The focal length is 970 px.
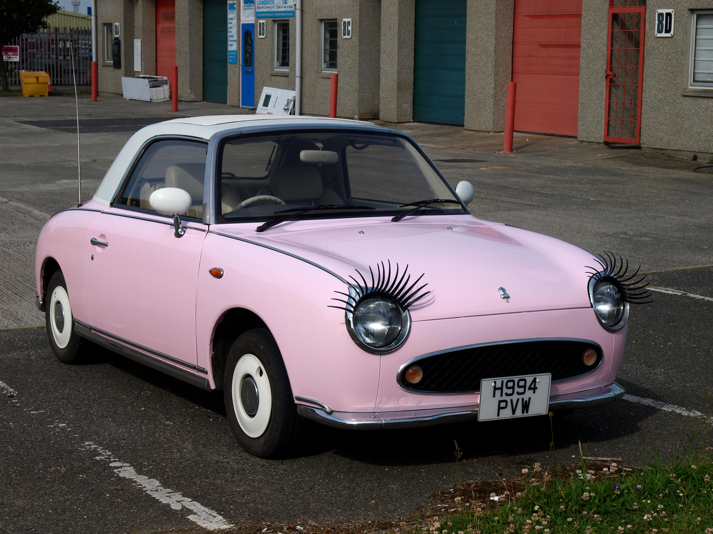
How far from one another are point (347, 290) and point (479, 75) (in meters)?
18.8

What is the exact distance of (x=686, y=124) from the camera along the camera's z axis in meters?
17.0

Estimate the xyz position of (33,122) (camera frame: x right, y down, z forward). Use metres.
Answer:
(-8.26, -3.71, 24.77)

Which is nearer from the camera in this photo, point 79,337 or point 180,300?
point 180,300

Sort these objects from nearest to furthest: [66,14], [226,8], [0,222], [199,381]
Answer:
[199,381], [0,222], [226,8], [66,14]

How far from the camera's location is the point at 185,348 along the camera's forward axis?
14.8 feet

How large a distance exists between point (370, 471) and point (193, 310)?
109 centimetres

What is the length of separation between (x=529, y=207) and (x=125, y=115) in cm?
1842

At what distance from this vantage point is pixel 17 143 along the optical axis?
19359 millimetres

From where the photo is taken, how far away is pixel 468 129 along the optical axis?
882 inches

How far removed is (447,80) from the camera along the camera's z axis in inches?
920

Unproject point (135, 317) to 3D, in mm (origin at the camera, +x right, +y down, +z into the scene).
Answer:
(-1101, 253, 4836)

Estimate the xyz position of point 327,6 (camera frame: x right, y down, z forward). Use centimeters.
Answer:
(-78, -697, 2583)

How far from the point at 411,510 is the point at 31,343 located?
3.36m

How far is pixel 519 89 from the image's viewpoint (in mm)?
21578

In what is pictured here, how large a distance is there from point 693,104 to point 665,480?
47.3 feet

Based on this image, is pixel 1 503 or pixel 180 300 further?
pixel 180 300

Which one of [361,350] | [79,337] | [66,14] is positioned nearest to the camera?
[361,350]

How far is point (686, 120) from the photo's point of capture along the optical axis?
16.9 m

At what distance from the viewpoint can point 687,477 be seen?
373 centimetres

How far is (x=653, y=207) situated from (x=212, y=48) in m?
23.0

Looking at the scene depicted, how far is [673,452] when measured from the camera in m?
4.27

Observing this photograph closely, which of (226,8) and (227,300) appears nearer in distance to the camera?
(227,300)
